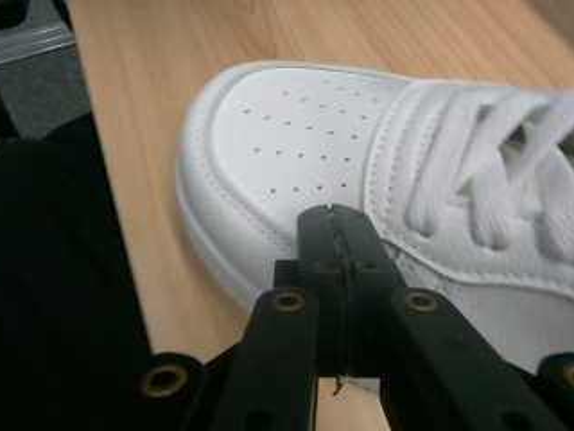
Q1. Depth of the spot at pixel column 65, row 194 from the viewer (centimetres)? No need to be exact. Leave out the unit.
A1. 24

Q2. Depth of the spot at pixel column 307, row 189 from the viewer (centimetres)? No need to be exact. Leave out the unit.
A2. 13

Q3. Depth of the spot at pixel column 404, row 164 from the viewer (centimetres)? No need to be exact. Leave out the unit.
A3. 11

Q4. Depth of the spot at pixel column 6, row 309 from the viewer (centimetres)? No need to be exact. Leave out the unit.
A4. 20

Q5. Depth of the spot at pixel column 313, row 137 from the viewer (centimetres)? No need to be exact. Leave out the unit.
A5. 14

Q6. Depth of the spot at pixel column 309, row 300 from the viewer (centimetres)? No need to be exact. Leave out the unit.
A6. 7

